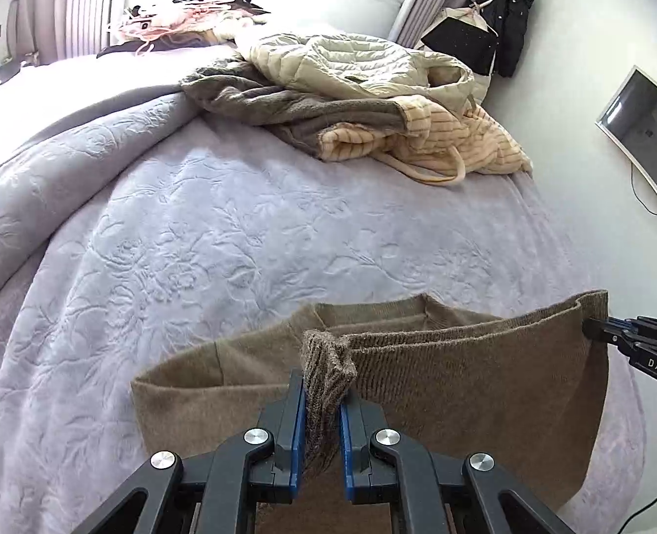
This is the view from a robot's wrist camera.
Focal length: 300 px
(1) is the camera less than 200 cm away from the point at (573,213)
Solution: yes
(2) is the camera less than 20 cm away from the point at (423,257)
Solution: no
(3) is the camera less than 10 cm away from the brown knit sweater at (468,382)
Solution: no
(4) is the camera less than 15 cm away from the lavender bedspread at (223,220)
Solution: no
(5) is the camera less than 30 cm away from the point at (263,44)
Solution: no
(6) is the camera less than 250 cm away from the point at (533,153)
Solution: yes
